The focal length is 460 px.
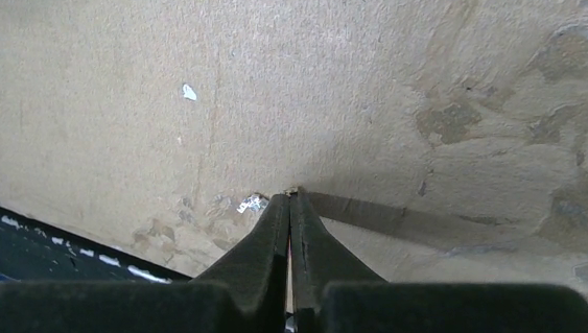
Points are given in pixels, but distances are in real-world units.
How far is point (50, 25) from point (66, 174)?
7.4 cm

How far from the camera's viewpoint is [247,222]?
171 millimetres

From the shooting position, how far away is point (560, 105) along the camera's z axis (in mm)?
103

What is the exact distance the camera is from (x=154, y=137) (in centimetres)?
16.7

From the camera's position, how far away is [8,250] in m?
0.27

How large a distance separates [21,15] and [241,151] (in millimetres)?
94

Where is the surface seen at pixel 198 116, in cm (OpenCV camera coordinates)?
(-3.2, -1.7, 15.1)

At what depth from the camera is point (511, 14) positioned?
96 mm

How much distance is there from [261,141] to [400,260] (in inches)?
2.36

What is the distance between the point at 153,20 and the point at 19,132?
107 mm

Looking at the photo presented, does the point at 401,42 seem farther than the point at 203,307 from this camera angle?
Yes

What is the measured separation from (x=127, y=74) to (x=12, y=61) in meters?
0.06

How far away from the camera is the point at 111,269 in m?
0.23

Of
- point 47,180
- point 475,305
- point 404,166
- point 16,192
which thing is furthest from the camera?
point 16,192

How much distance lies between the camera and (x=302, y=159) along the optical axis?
0.14m

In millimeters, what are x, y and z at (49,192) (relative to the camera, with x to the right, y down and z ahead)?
(-119, 13, 221)

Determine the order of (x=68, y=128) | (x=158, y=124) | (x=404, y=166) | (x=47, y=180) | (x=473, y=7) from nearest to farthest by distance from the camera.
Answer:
(x=473, y=7)
(x=404, y=166)
(x=158, y=124)
(x=68, y=128)
(x=47, y=180)

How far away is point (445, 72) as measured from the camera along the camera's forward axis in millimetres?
110

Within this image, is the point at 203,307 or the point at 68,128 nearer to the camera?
the point at 203,307

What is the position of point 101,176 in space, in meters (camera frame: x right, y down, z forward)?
(-0.082, 0.004, 0.194)

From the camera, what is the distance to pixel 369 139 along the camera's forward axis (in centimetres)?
12.9

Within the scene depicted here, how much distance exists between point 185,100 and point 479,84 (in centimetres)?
9.1
